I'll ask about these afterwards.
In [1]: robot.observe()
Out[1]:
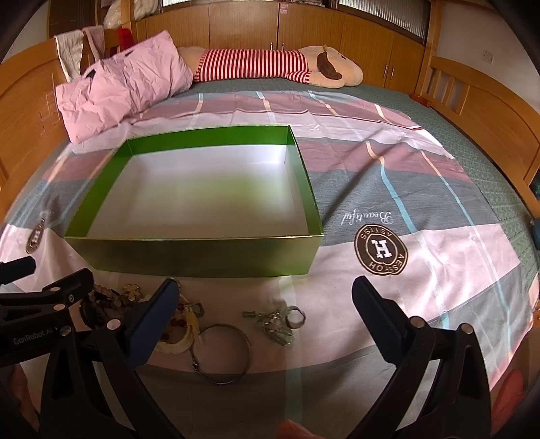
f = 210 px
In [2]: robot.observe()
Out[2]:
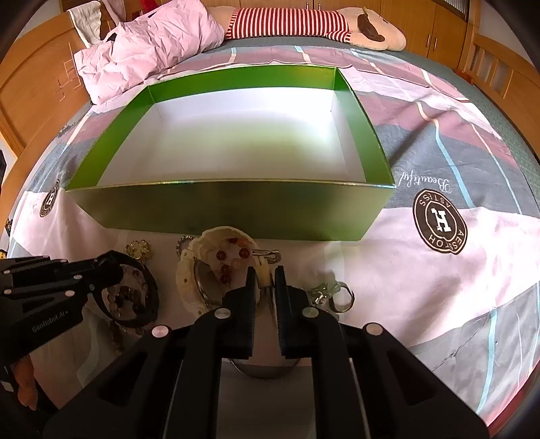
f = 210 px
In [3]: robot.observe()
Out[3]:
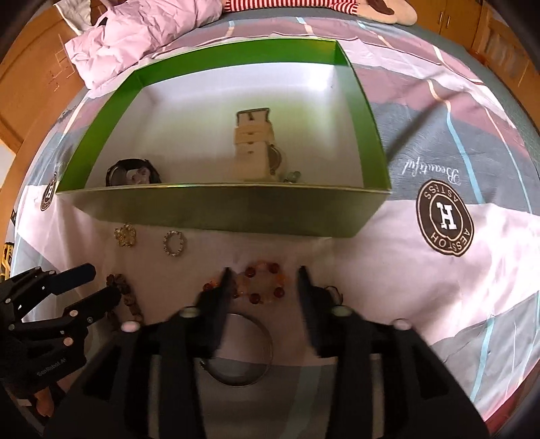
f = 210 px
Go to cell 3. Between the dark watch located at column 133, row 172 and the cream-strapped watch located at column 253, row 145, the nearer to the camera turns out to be the cream-strapped watch.
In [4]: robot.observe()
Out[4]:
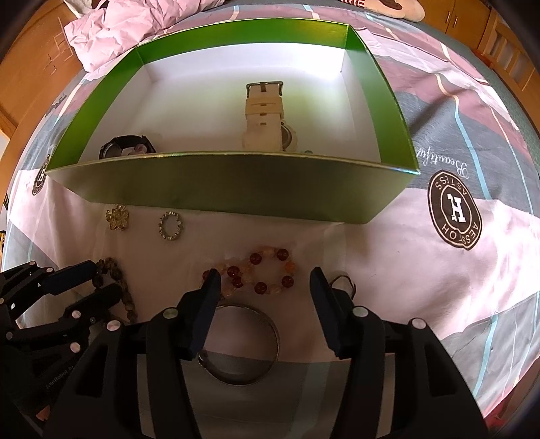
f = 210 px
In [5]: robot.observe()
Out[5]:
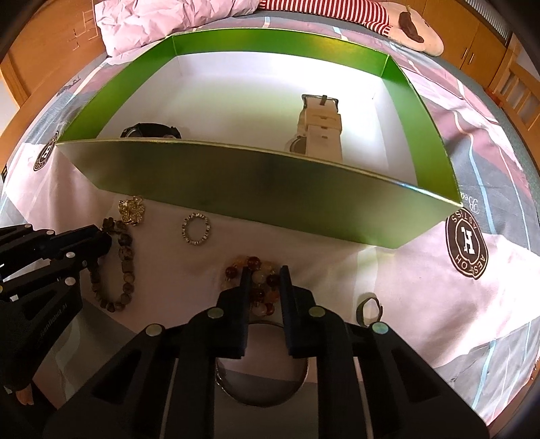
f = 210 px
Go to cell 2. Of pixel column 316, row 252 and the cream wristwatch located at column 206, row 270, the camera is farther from pixel column 316, row 252.
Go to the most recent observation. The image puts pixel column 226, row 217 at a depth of fourteen centimetres.
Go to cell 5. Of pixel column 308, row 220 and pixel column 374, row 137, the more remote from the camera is pixel column 374, row 137.
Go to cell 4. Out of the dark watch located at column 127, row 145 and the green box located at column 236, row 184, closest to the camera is the green box.
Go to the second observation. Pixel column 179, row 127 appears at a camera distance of twenty-seven centimetres.
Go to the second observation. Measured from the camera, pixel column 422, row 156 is twenty-one centimetres away.
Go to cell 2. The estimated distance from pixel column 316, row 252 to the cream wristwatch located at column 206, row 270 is nine centimetres.
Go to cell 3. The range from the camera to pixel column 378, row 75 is twenty-four centimetres.
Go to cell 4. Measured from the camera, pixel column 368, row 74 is twelve centimetres away.
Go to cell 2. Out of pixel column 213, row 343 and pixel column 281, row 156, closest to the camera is pixel column 213, row 343.
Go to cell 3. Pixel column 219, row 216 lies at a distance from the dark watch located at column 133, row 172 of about fourteen centimetres.
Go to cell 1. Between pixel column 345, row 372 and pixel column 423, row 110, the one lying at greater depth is pixel column 423, row 110.
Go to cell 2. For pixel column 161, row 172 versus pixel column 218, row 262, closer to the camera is pixel column 218, row 262.
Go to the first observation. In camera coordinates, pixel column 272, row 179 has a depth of thirty-two centimetres.
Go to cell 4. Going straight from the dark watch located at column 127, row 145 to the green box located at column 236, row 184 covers fifteen centimetres.
